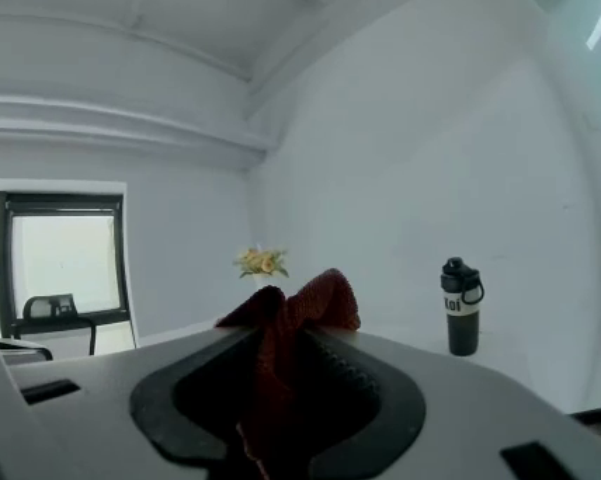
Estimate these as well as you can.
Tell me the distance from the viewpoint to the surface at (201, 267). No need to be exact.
about 150 cm
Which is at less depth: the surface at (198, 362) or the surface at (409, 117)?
the surface at (198, 362)
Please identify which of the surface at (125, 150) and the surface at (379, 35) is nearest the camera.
the surface at (379, 35)
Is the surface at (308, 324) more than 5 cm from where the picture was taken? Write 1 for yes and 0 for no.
1
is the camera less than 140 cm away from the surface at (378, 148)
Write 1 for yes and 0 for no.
1
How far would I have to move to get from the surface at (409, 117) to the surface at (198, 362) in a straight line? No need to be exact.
about 127 cm
